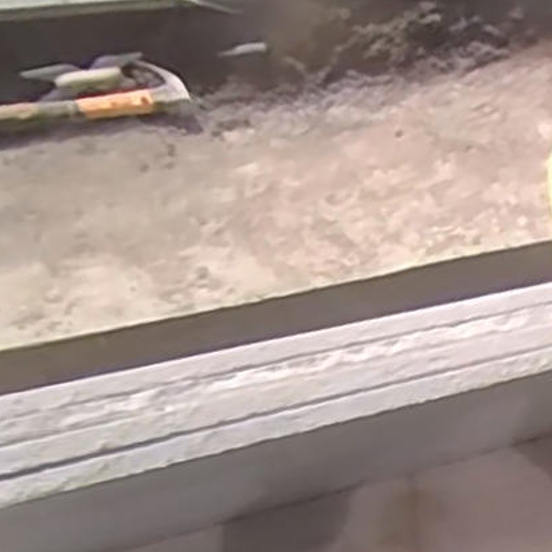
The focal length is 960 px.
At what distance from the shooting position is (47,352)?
40.87 inches

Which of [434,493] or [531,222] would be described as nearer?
[434,493]

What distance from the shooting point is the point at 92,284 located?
1086 millimetres

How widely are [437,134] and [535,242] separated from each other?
0.730ft

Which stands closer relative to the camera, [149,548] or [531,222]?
[149,548]

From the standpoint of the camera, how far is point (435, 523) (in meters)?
0.86

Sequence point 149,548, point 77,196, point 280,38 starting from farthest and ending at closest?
point 280,38 → point 77,196 → point 149,548

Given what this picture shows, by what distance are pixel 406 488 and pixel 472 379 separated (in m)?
0.23

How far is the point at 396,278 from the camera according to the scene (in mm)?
1170

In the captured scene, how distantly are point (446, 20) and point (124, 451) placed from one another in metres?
1.03

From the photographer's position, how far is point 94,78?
4.171 ft

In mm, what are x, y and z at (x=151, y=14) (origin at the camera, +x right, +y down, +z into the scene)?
(-163, -343, 1280)

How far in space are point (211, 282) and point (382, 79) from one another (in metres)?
0.46

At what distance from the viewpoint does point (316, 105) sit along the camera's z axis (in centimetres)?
136.1

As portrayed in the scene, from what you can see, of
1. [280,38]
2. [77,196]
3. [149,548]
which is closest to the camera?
[149,548]

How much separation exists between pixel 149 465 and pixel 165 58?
805 millimetres

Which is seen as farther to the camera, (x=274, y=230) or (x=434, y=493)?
(x=274, y=230)

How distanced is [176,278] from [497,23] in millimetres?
688

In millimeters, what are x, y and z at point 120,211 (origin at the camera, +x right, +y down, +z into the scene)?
(-187, -77, 1163)

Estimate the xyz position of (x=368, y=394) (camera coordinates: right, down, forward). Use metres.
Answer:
(0.065, 0.082, 0.663)

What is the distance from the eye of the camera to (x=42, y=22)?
123.8cm

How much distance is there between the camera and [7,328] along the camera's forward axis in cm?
103.0

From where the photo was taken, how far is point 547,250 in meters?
1.23
